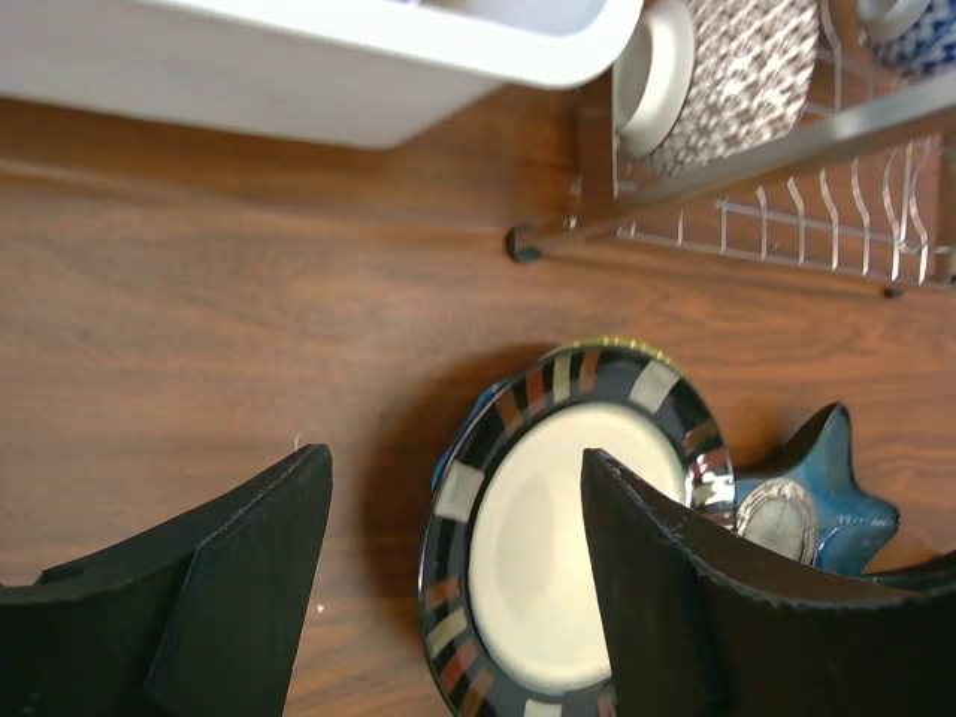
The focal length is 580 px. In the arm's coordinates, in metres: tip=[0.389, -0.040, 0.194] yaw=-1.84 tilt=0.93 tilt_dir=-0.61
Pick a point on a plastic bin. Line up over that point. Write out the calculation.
Plastic bin: at (363, 73)
Spot straight below the gripper: (328, 413)
Gap right in the picture ~ -0.015 m (as if seen from straight overhead; perspective puts the point's pixel right of the landing spot)
Gap up in the picture ~ 0.115 m
Picture right, in the arm's axes = (cos(yaw), sin(yaw)) = (cos(-1.84), sin(-1.84)) = (-0.266, -0.964)
Picture up, in the arm's axes = (-sin(yaw), cos(yaw)) = (0.964, -0.266)
Move = gap right * picture right + gap up * picture up = -0.015 * (-0.266, -0.964) + 0.115 * (0.964, -0.266) = (0.115, -0.016) m
New position = tip + move = (0.389, -0.040) + (0.115, -0.016) = (0.504, -0.056) m
Length of the move = sqrt(0.115**2 + (-0.016)**2) = 0.116 m
Lined up before the move (within 0.02 m)? 0.116 >= 0.02, so no
